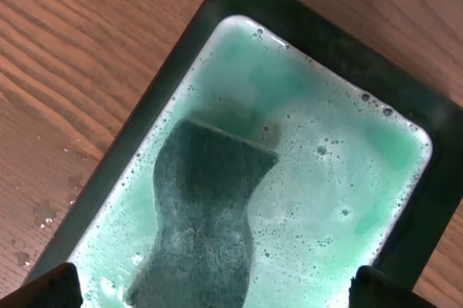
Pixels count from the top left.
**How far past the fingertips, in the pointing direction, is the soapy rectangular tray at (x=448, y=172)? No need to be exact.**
12 centimetres

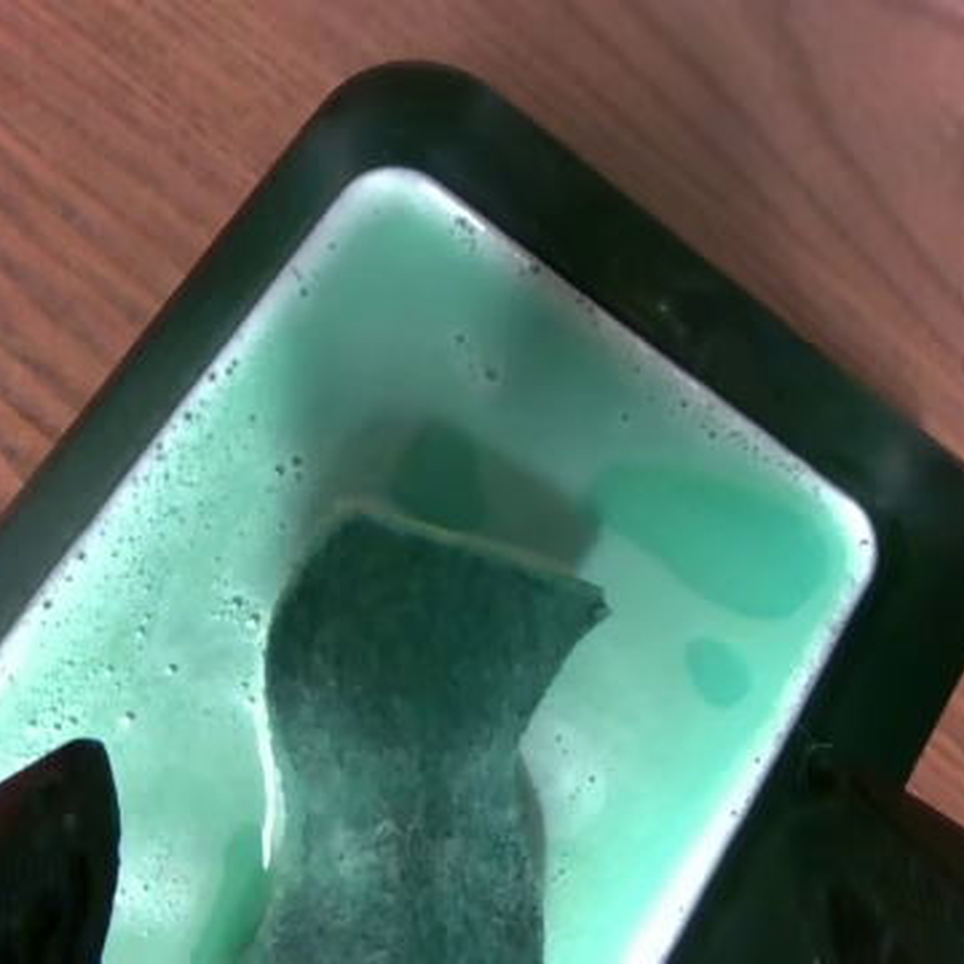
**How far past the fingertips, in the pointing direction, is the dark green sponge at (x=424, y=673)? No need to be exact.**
7 centimetres

